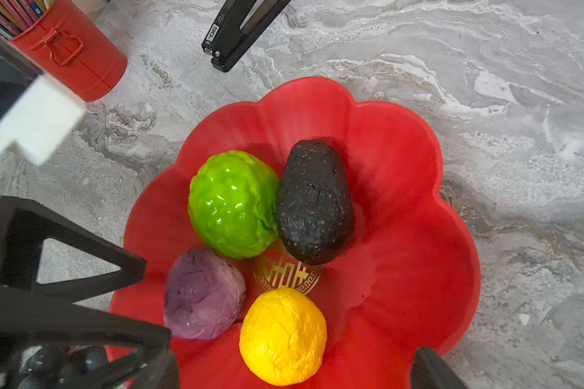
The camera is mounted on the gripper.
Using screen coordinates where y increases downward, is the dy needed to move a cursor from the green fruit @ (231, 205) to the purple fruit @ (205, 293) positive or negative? Positive.
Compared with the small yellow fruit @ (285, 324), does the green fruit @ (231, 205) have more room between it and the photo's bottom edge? Yes.
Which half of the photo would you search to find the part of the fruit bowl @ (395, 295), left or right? Right.
